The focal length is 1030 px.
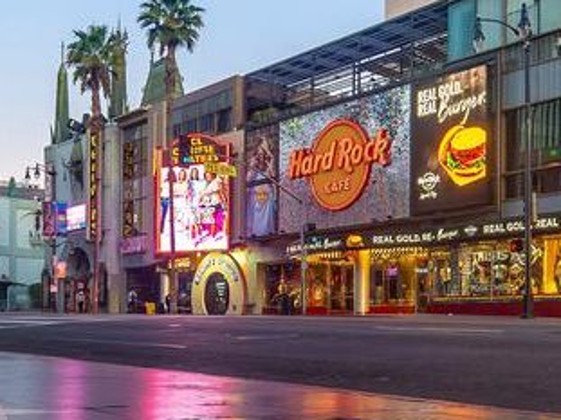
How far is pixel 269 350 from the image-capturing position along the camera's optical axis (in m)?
13.9

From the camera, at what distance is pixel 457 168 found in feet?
138

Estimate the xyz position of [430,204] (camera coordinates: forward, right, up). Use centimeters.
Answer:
(4310, 626, 26)

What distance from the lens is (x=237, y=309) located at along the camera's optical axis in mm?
53781

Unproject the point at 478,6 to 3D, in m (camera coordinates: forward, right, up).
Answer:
(43.06, 8.35, 8.61)

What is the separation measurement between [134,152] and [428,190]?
2683 cm

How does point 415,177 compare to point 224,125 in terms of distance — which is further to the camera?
point 224,125

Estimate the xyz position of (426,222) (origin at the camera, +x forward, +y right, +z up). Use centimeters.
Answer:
(4376, 620, -50)

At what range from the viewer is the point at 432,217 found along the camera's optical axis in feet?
142

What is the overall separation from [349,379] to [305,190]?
4136cm

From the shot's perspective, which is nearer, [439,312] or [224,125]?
[439,312]

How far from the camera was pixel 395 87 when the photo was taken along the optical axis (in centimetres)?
4591

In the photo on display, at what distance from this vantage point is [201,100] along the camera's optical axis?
2375 inches

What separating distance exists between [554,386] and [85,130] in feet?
204

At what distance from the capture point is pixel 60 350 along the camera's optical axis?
13997mm

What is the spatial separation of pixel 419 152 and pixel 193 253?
1811cm

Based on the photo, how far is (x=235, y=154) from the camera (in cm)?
5587

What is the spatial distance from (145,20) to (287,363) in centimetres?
5595

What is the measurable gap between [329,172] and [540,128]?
1223 cm

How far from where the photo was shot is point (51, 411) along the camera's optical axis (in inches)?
246
